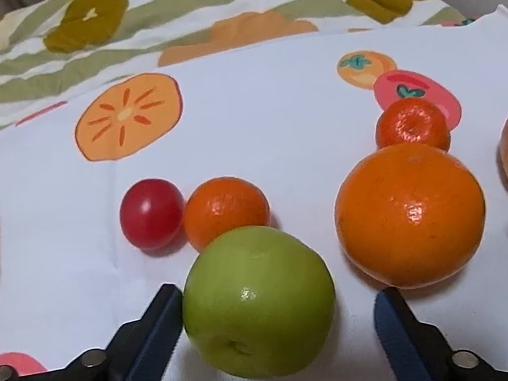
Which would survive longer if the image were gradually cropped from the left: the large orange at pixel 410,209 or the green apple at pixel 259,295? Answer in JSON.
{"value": "the large orange"}
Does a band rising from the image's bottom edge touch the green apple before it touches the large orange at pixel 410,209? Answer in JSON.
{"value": "yes"}
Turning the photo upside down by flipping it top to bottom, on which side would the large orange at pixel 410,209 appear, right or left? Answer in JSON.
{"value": "right"}
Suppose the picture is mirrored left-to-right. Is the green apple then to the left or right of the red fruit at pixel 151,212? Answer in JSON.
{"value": "left"}
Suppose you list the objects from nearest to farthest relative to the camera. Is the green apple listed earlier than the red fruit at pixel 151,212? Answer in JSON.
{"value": "yes"}
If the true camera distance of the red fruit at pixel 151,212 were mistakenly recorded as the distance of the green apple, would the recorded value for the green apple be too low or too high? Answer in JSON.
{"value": "too high"}
